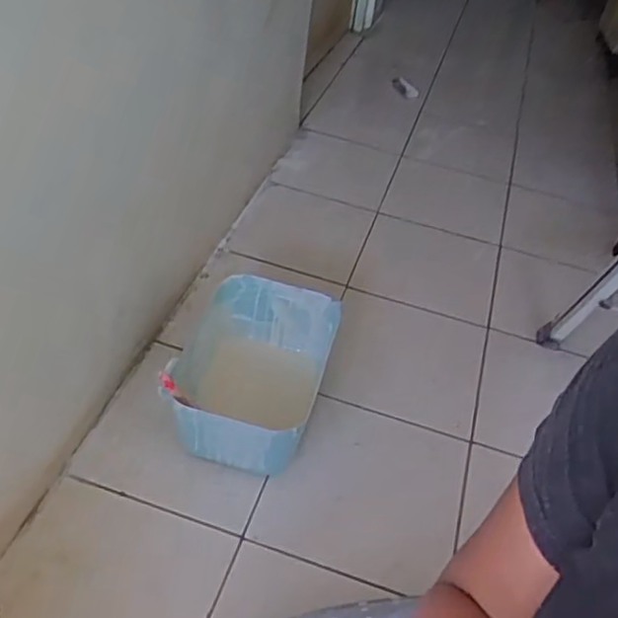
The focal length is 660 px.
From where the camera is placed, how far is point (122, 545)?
0.938 m

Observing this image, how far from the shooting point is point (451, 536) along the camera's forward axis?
40.56 inches

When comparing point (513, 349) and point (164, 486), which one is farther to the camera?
point (513, 349)

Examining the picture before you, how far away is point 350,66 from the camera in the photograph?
2.440 meters

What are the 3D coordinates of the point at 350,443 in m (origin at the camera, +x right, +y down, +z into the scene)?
(0.072, 0.230, 1.123)

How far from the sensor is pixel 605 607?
0.950ft

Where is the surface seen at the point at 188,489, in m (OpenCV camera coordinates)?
(-0.187, 0.279, 1.017)

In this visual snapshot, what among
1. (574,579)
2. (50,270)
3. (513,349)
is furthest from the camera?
(513,349)

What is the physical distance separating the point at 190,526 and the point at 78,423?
234 mm

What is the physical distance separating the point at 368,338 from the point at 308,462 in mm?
412

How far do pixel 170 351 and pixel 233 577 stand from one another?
44.1cm

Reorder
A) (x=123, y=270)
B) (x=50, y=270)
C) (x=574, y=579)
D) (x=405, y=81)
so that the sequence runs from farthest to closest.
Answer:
(x=405, y=81)
(x=123, y=270)
(x=50, y=270)
(x=574, y=579)

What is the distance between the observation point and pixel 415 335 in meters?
1.440

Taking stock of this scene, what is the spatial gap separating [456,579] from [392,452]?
27.77 inches

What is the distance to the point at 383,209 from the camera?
1.725 m

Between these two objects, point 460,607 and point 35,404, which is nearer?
point 460,607

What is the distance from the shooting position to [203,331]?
1.178 metres

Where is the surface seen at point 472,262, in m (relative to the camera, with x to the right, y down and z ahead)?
(0.418, -0.120, 1.682)

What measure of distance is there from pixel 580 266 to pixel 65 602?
1.388 meters

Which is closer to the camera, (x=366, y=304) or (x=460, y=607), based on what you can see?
(x=460, y=607)

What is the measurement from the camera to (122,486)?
3.290 feet

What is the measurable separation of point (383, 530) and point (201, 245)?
0.728 m

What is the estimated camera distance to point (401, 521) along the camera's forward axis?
3.406 feet
